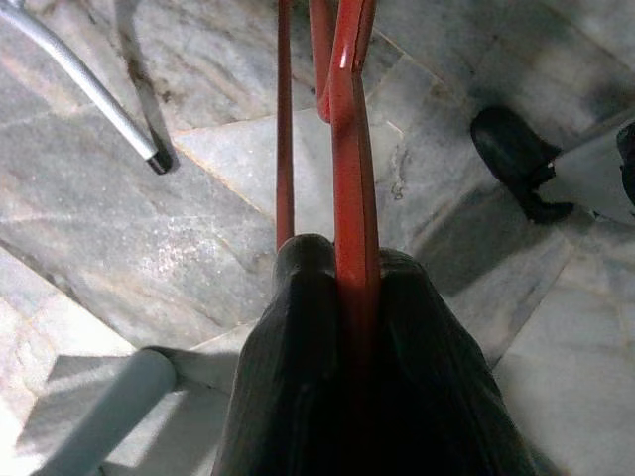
viewer distance to the spot at pixel (116, 456): 0.691 meters
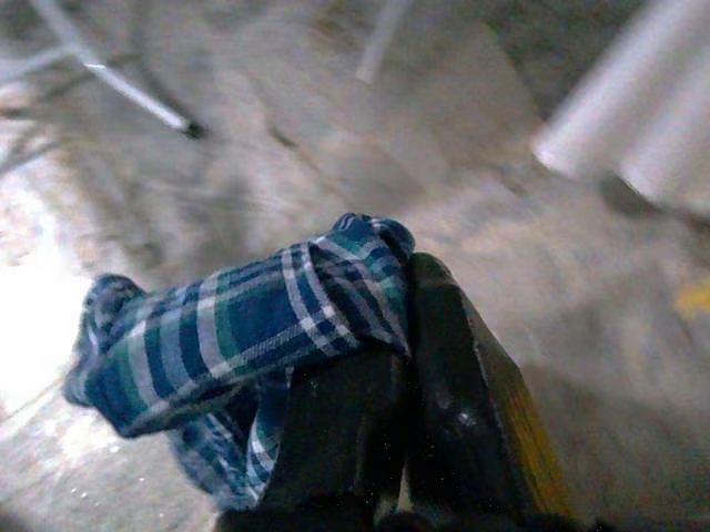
viewer distance to the spot at pixel (175, 358): 0.065 meters
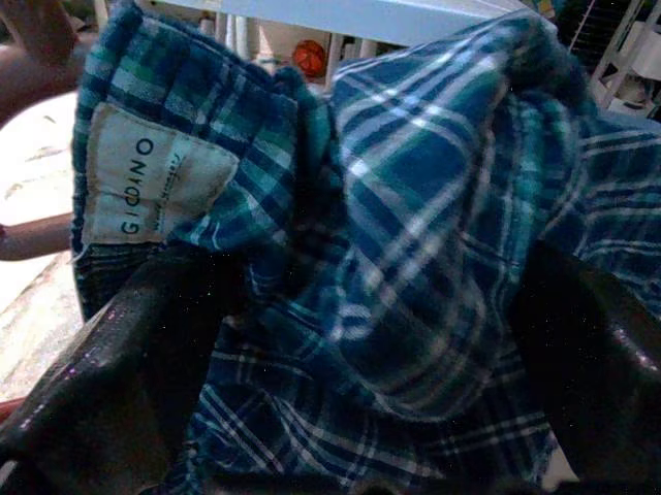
viewer distance to the spot at pixel (598, 457): 0.069 meters
